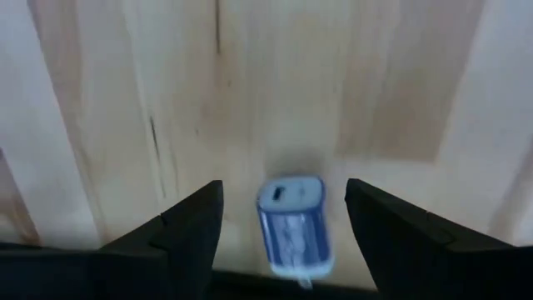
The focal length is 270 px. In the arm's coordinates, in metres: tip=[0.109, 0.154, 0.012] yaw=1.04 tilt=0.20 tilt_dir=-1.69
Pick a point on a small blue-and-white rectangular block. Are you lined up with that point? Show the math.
Small blue-and-white rectangular block: pixel (293, 224)
Where the gripper would land: (298, 151)
Error right in the image ~ 0.002 m
Error up in the image ~ -0.025 m
Image right, in the arm's axes = (cos(yaw), sin(yaw)) = (cos(1.04), sin(1.04)) = (0.506, 0.862)
Image up, in the arm's axes = (-sin(yaw), cos(yaw)) = (-0.862, 0.506)
Move = error right * image right + error up * image up = 0.002 * (0.506, 0.862) + (-0.025) * (-0.862, 0.506) = (0.023, -0.011) m
Goal = tip + move = (0.109, 0.154) + (0.023, -0.011) = (0.132, 0.143) m
Distance to move = sqrt(0.023**2 + (-0.011)**2) = 0.025 m
Lined up (within 0.02 m)? 0.025 >= 0.02, so no
